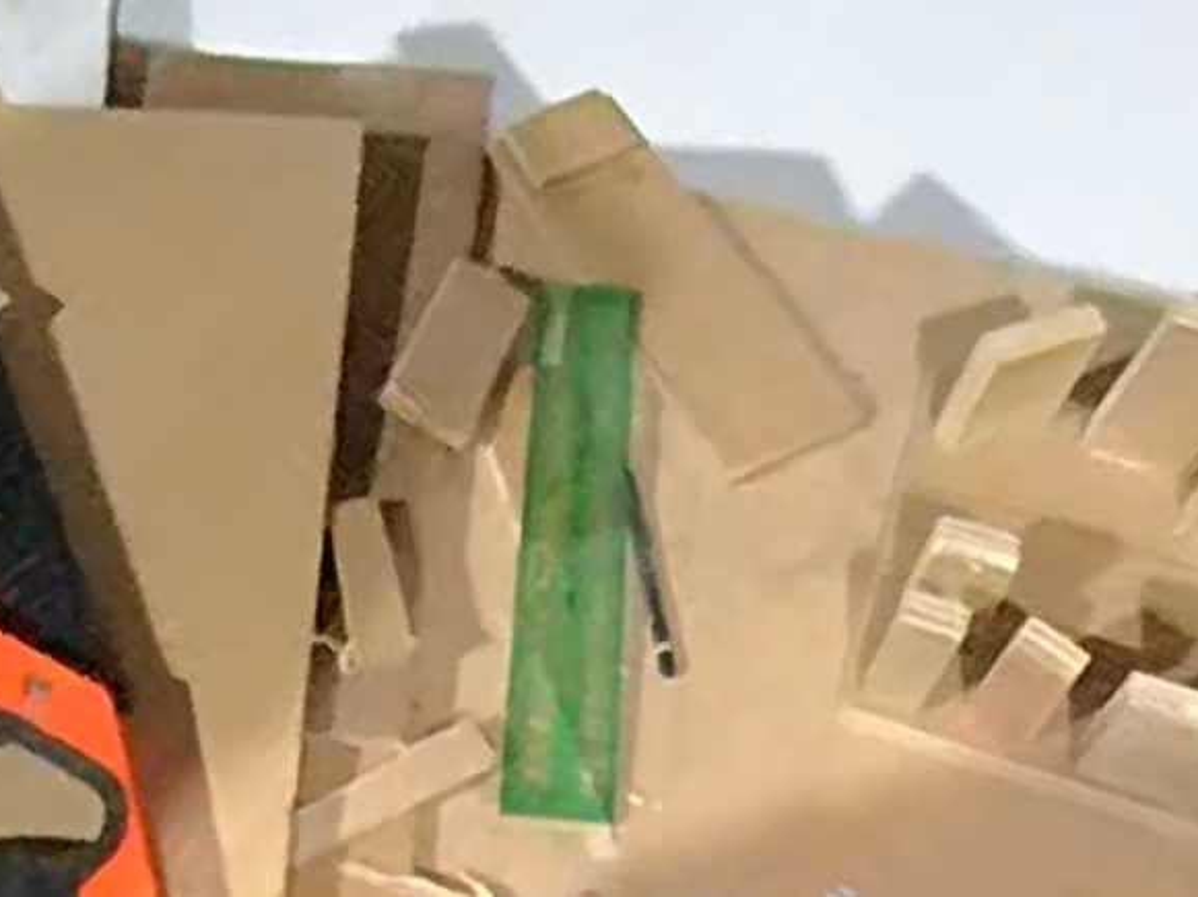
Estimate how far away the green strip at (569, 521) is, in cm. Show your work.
Edges: (593, 283), (558, 821)
Physical size ≈ 22.4 cm
Size in the image = √((593 − 558)² + (821 − 283)²) = 539 px
Focal length ≈ 1640 px
Depth = focal length × physical size ÷ size in the image = 1640 × 22.4 ÷ 539 = 68.2 cm
